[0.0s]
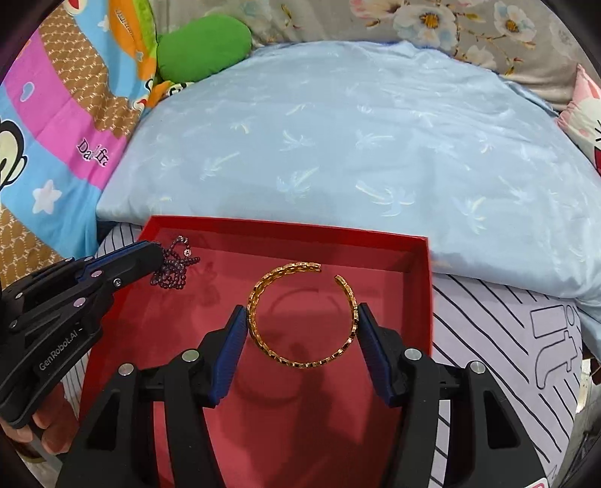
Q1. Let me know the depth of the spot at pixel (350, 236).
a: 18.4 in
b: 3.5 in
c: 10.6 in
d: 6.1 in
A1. d

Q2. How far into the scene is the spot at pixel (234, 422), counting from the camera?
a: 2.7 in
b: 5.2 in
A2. b

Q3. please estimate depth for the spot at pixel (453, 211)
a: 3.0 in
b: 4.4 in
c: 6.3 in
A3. c

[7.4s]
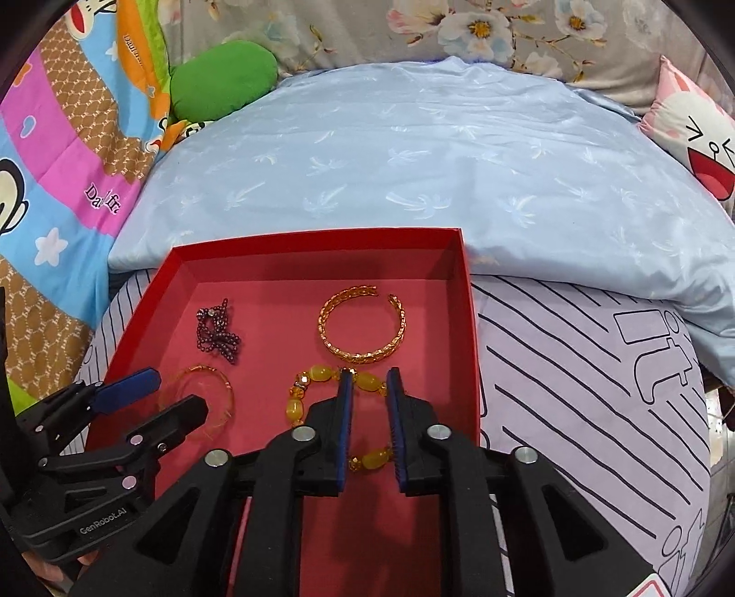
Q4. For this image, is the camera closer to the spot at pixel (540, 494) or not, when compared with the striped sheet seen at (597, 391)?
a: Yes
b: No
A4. a

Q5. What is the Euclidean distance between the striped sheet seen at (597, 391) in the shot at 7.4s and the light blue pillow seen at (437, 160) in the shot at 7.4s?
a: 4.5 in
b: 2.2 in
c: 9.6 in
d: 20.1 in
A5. c

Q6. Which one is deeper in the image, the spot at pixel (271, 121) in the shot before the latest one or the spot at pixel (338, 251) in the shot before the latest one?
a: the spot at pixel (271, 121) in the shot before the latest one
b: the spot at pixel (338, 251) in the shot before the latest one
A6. a

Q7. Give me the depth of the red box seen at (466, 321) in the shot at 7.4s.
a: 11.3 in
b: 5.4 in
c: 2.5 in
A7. b

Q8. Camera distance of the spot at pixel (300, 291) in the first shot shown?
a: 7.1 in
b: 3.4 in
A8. a

